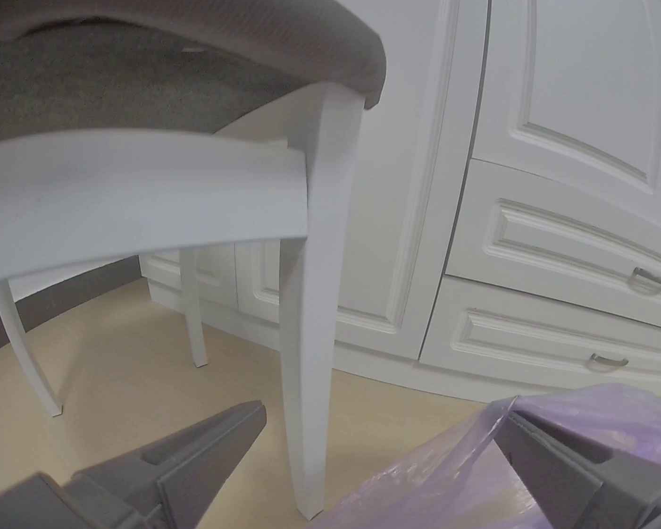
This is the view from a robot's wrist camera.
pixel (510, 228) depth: 30 centimeters
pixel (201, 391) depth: 41 centimeters
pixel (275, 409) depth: 40 centimeters
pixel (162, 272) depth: 62 centimeters
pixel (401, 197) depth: 36 centimeters
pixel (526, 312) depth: 32 centimeters
